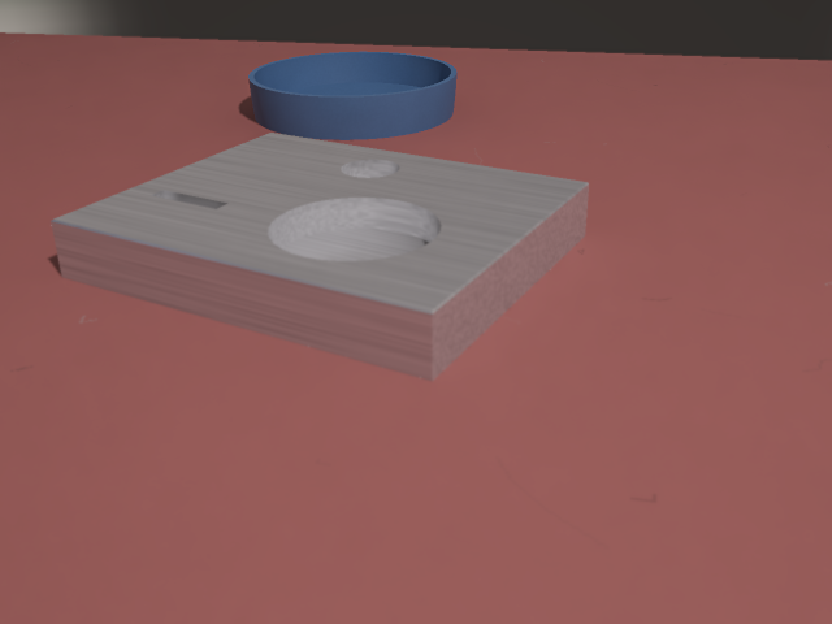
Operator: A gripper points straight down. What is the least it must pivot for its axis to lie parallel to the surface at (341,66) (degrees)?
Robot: 4
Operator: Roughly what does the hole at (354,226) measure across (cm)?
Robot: 5
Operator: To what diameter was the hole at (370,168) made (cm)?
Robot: 2
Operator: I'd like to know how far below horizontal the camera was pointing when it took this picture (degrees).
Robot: 27
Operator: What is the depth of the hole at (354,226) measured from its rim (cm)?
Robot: 1
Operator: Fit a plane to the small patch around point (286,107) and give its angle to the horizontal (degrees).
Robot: 86
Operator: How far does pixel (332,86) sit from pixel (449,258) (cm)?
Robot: 25
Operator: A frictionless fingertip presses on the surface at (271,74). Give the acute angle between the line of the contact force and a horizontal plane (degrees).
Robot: 3
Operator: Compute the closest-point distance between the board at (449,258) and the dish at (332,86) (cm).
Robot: 5
